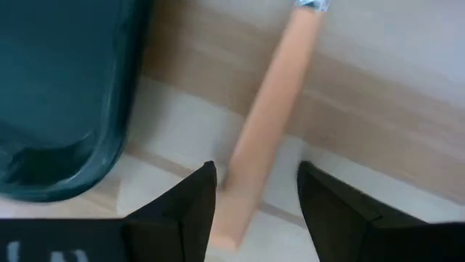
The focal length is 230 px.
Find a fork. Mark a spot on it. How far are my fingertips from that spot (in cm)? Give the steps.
Where the fingertips would meet: at (256, 172), depth ≈ 10.9 cm
Fork: at (270, 116), depth ≈ 9.8 cm
Ahead = object depth − fingertip depth = 9.8 − 10.9 = -1.1 cm
Right of the fingertips ≈ 0.5 cm
Down from the fingertips ≈ -2.5 cm
Distance = √(ahead² + right² + down²) = √((-1.1)² + 0.5² + (-2.5)²) = 2.8 cm
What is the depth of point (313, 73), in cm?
9.6
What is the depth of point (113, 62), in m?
0.092
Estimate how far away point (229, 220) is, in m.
0.118
